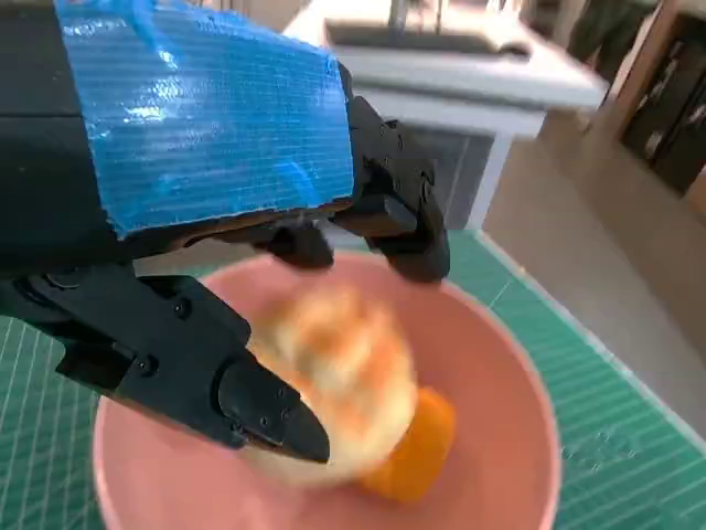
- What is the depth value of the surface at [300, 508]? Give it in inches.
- 9.0in.
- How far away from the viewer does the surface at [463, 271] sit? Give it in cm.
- 42.5cm.
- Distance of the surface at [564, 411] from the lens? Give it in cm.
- 30.5cm.
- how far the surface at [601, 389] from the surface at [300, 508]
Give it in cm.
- 23.9cm.
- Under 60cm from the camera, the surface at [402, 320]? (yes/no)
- Yes.
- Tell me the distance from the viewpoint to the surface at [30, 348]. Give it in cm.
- 30.1cm.
